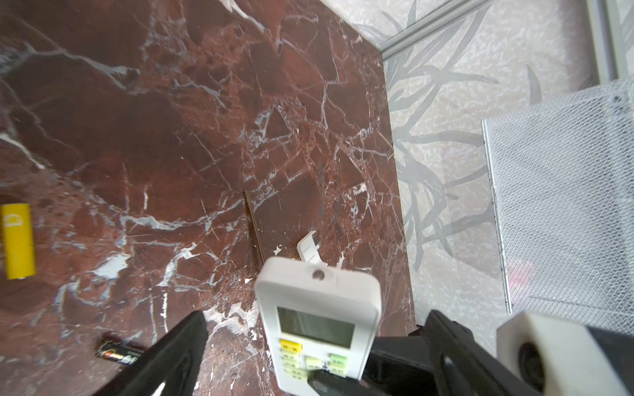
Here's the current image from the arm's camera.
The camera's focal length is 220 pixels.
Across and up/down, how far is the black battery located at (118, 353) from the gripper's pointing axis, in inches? 5.7 in to the left, then 3.3 in down.
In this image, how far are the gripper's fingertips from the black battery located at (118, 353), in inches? 6.8 in.
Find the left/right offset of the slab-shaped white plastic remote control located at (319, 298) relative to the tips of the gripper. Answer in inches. 0.1 in to the right.
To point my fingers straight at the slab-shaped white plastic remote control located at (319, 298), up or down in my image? Up.
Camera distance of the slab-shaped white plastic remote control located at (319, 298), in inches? 3.6 in.
